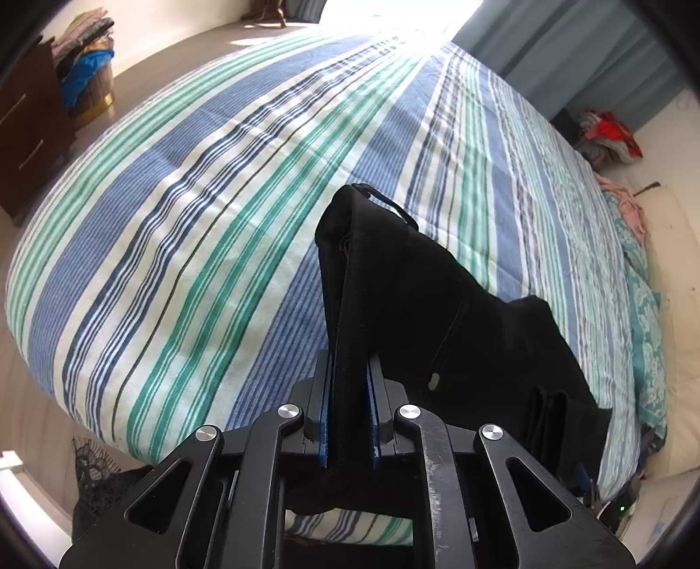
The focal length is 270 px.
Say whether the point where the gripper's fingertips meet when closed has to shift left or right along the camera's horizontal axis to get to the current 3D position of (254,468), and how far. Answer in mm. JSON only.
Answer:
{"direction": "left", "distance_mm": 23}

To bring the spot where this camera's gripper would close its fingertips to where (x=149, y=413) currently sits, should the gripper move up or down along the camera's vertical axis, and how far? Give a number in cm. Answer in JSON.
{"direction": "down", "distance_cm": 4.6}

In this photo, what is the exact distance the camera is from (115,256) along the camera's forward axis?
15.4 cm

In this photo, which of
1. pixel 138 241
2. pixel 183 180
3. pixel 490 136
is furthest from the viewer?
pixel 490 136

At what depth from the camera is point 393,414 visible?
7.9 centimetres

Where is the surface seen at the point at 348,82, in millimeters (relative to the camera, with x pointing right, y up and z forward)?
(3, 332, 340)

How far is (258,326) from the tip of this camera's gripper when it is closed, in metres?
0.08

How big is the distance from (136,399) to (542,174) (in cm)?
87.5

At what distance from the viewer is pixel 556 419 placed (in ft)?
0.68

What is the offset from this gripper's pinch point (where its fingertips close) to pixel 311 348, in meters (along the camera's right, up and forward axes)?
(-0.024, -0.006, 0.054)

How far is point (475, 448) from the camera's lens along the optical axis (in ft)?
0.21

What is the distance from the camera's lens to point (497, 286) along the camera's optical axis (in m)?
0.28

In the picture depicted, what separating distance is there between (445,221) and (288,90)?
0.27 m

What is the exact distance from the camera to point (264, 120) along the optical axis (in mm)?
249

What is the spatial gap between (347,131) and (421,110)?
192 millimetres

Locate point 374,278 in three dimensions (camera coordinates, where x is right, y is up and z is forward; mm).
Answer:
(14, 6, 136)

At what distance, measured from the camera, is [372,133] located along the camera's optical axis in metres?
0.31

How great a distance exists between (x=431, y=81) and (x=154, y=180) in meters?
0.61

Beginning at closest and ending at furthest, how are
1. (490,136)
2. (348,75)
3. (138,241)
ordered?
(138,241)
(348,75)
(490,136)

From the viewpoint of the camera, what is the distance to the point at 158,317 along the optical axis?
0.16 m

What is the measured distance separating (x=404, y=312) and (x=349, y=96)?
0.34 metres

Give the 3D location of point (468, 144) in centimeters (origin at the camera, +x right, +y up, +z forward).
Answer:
(21.3, 25.4, 39.0)

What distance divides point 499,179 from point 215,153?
43.5 cm

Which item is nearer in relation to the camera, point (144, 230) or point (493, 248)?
point (144, 230)

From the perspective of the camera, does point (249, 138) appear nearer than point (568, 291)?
Yes

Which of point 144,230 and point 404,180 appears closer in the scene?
point 144,230

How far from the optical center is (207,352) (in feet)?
0.53
